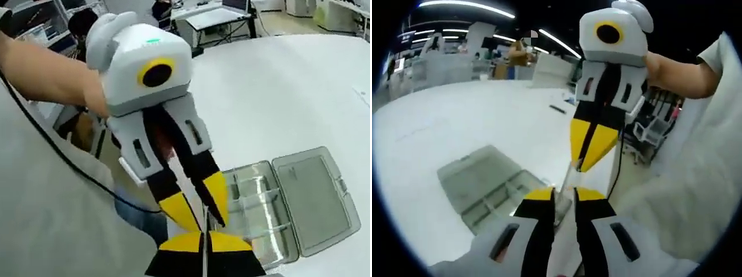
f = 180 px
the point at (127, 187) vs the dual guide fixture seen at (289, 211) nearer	The dual guide fixture seen at (289, 211).
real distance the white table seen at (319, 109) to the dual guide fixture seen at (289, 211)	29.0 centimeters.
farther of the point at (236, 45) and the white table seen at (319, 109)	The point at (236, 45).
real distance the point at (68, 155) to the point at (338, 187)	43.4 centimeters.
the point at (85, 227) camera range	17.9 centimeters.
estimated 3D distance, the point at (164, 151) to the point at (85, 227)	14.8 centimeters.
